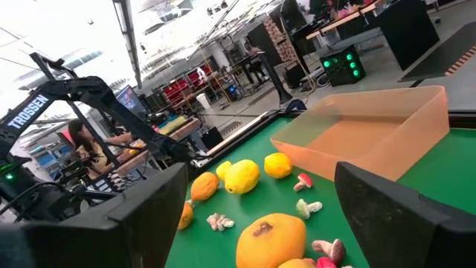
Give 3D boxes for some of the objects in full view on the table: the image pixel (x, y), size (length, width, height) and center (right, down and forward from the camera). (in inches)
1. brown toy mushroom: [336, 251], [1.2, 0.8, 0.9], [4.2, 5.3, 10.8] in

